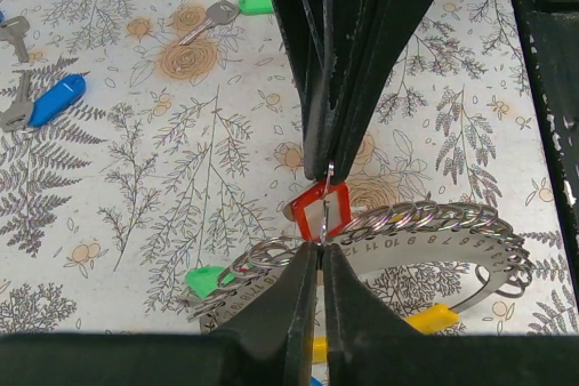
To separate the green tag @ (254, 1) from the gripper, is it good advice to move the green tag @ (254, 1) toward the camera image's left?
Yes

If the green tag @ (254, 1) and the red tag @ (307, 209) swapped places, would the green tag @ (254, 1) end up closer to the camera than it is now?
Yes

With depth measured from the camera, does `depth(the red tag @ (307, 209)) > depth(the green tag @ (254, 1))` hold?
No

